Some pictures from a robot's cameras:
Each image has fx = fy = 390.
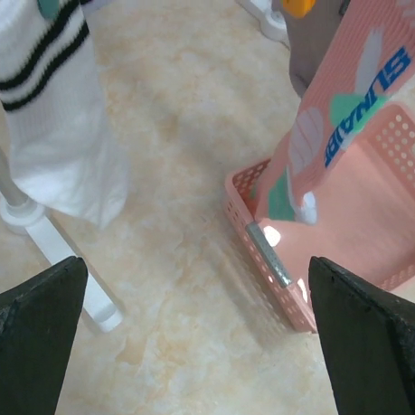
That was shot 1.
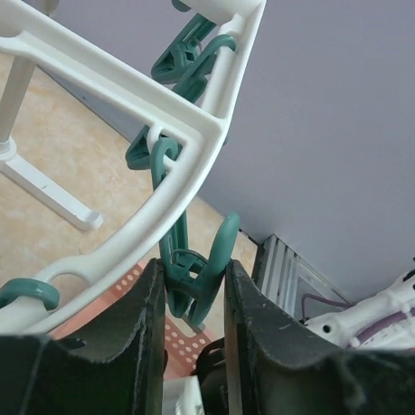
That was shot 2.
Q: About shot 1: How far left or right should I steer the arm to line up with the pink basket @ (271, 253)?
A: Right: 8.3 cm
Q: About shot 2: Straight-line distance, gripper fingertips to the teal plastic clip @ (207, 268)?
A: 1.7 cm
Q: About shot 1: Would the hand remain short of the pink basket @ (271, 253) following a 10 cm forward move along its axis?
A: Yes
